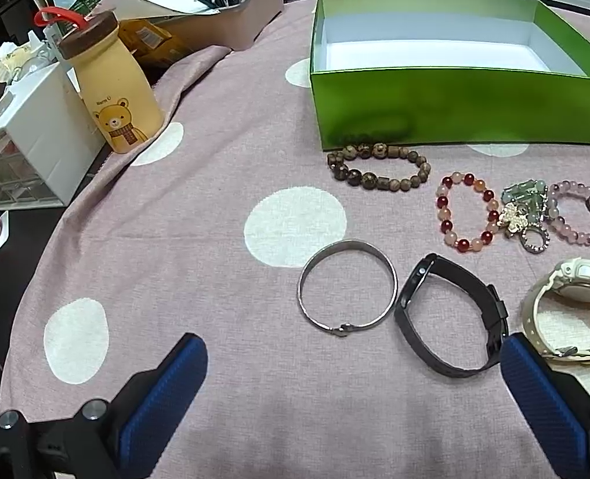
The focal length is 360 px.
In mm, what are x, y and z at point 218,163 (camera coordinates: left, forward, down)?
(67, 299, -65)

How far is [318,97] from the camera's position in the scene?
0.238m

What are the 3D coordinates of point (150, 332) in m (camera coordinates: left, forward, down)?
(0.099, 0.221, 0.062)

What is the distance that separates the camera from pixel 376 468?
0.152m

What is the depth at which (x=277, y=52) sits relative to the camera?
40.1 centimetres

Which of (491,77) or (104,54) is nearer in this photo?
(491,77)

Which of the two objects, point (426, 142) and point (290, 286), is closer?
point (290, 286)

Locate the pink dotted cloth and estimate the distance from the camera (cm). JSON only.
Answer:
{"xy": [293, 422], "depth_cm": 17.5}

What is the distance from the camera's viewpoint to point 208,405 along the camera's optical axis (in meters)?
0.188

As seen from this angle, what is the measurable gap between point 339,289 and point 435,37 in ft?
1.130

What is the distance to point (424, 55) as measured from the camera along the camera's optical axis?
346mm

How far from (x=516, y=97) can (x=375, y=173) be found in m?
0.126

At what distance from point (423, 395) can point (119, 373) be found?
19.2 centimetres

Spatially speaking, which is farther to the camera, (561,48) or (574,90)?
(561,48)

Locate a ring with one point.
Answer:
[535, 239]

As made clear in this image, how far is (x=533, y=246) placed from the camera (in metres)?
0.198

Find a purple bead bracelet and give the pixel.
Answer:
[578,213]

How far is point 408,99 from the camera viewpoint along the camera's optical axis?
232 millimetres

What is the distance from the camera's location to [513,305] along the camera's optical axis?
18.3 cm

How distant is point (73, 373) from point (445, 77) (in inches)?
13.34

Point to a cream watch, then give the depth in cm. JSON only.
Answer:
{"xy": [575, 309], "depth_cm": 16.9}

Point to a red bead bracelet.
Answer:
(468,219)

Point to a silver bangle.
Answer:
(346,291)
